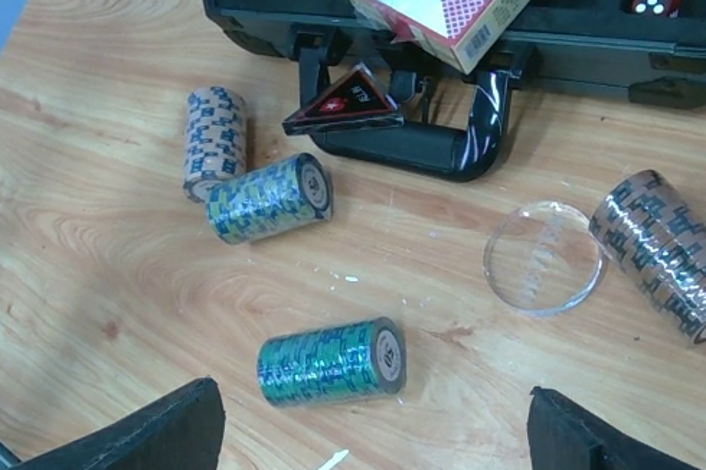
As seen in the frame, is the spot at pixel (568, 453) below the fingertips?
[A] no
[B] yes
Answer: [B] yes
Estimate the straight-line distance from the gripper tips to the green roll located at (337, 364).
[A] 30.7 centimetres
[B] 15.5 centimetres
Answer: [B] 15.5 centimetres
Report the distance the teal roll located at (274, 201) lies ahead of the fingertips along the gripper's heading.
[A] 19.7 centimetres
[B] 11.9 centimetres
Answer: [A] 19.7 centimetres
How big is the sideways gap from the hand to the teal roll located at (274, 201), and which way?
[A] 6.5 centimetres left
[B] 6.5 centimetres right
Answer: [A] 6.5 centimetres left
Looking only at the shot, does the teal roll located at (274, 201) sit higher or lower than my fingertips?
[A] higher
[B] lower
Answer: [A] higher
